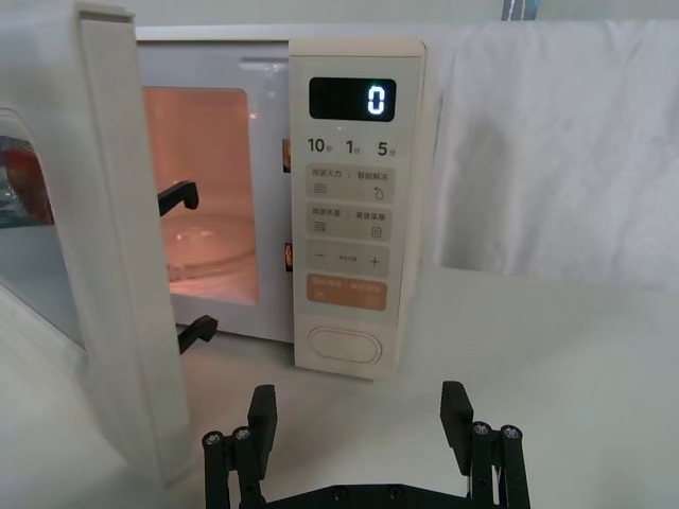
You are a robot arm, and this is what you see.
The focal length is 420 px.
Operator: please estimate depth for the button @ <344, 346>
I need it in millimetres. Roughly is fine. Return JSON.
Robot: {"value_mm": 319}
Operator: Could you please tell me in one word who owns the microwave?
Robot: Unknown
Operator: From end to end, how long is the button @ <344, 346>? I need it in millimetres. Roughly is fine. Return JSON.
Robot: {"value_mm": 57}
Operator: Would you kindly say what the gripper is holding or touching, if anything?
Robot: The gripper is not holding or touching anything.
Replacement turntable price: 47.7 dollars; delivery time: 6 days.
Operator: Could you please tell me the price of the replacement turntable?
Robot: The replacement turntable costs 47.7 dollars.
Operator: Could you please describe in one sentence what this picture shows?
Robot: A white microwave with its door open and its interior lit stands on a white surface, with a black robot gripper in front of it.
